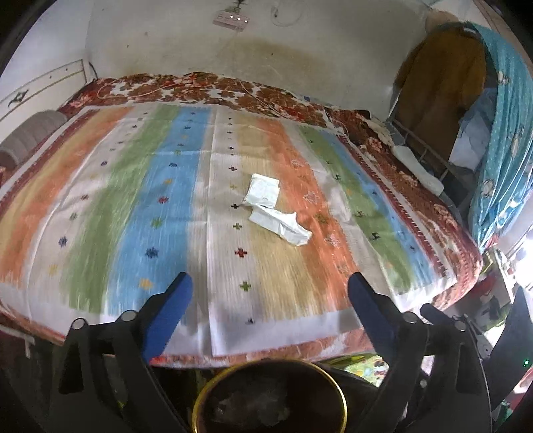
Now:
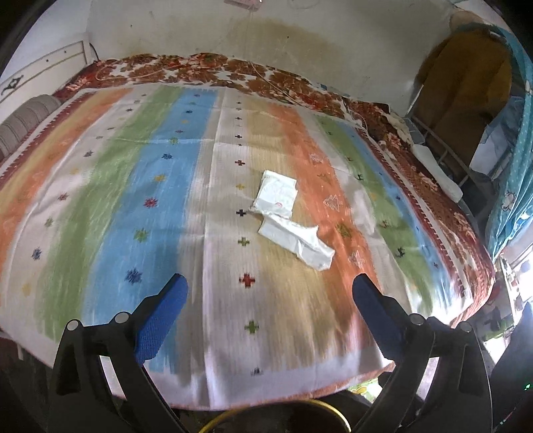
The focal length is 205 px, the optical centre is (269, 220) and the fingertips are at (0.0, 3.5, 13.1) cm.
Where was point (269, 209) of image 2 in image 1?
[256, 202]
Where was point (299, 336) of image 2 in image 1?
[283, 294]
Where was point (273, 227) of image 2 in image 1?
[260, 215]
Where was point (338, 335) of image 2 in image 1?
[317, 296]
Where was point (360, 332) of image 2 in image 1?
[336, 295]
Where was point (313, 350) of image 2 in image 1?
[296, 306]
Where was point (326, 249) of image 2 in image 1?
[304, 231]
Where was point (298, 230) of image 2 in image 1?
[280, 216]
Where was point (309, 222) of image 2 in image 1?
[289, 211]
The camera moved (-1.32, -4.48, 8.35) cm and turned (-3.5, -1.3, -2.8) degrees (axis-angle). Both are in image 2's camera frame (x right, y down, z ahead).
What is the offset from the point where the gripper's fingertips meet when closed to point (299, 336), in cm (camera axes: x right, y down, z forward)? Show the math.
In image 1: (283, 294)
Lens distortion: too large to triangulate
Estimated depth ≈ 21.5 cm
Right of the camera ≈ 3.6 cm
Down from the camera ≈ 13.9 cm
From the fingertips = (right, down, depth) − fingertips = (3.6, 13.9, 21.5) − (0.0, 3.5, 13.1) = (3.6, 10.4, 8.4) cm
Between the fingers? no
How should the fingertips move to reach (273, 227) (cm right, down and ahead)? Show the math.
In image 1: (260, 215)
Lens distortion: small
Corrected for the turn = (260, 215) rotated by (3.5, 1.3, 2.8) degrees = (265, 202)
Shift in y = 202 − 227 = -25 px
Pixels from centre = 202 − 220 = -18 px
Depth = (focal length × move down − pixels from centre × move ahead) ÷ shift = (205 × (-4.48) − (-18) × 8.35) ÷ (-25) = (-918.4 − (-150.3)) ÷ (-25) = -768.1 ÷ (-25) = 30.7 cm
Right of the camera ≈ 0.6 cm
Down from the camera ≈ 1.2 cm
From the fingertips = (right, down, depth) − fingertips = (0.6, 1.2, 30.7) − (0.0, 3.5, 13.1) = (0.6, -2.3, 17.6) cm
Between the fingers? no
